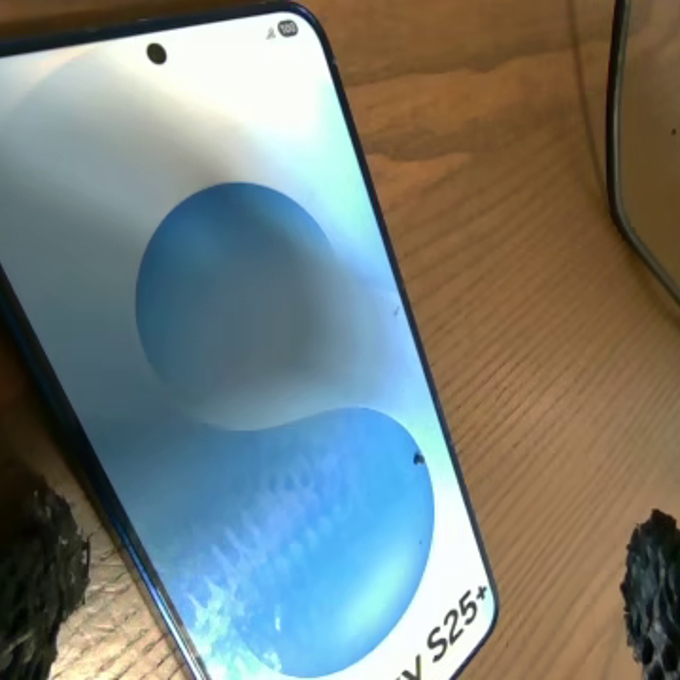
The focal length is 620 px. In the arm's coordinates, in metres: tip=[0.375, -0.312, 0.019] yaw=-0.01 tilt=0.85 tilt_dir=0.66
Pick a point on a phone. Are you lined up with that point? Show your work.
Phone: at (140, 148)
Going straight down, the gripper lands at: (254, 524)
Gap right in the picture ≈ -0.023 m
Gap up in the picture ≈ 0.065 m
Picture right, in the arm's axes = (cos(yaw), sin(yaw)) = (cos(-0.01), sin(-0.01)) = (1.000, -0.010)
Picture up, in the arm's axes = (-sin(yaw), cos(yaw)) = (0.010, 1.000)
Move = gap right × picture right + gap up × picture up = -0.023 × (1.000, -0.010) + 0.065 × (0.010, 1.000) = (-0.022, 0.065) m
Target = tip + move = (0.375, -0.312) + (-0.022, 0.065) = (0.353, -0.247) m
Length of the move = √((-0.022)² + 0.065²) = 0.069 m
Lined up (within 0.02 m)? 0.069 ≥ 0.02, so no
